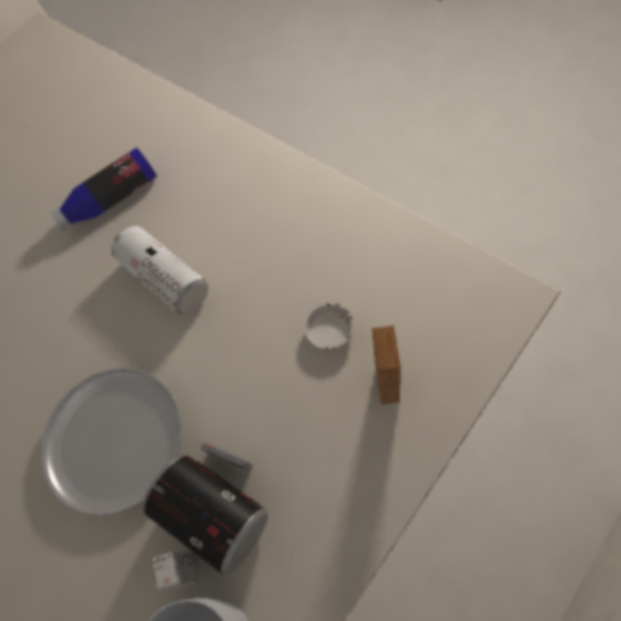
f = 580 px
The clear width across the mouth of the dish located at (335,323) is 5 cm.
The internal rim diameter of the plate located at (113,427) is 16 cm.
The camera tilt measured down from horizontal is 65 degrees.
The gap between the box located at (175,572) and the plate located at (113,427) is 7 cm.
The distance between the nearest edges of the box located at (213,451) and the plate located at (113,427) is 3 cm.
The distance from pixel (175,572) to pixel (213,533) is 5 cm.
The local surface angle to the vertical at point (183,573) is 0 degrees.
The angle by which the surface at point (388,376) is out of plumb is 1 degree.
